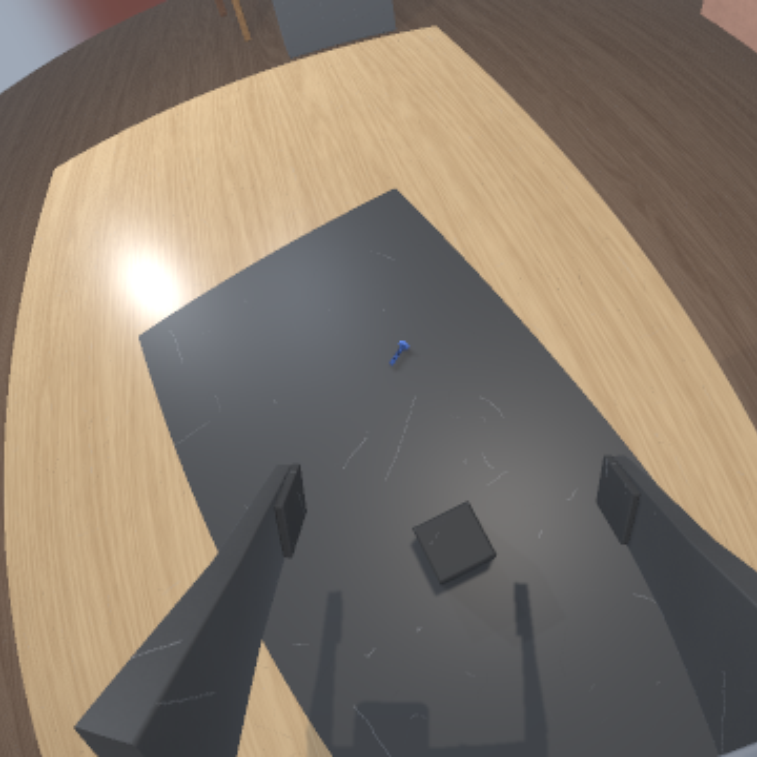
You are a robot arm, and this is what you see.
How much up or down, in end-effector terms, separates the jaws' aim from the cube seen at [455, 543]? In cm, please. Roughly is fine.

8 centimetres down

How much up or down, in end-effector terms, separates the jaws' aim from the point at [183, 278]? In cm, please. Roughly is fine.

3 centimetres up

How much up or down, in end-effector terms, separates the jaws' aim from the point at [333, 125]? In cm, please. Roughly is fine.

18 centimetres up

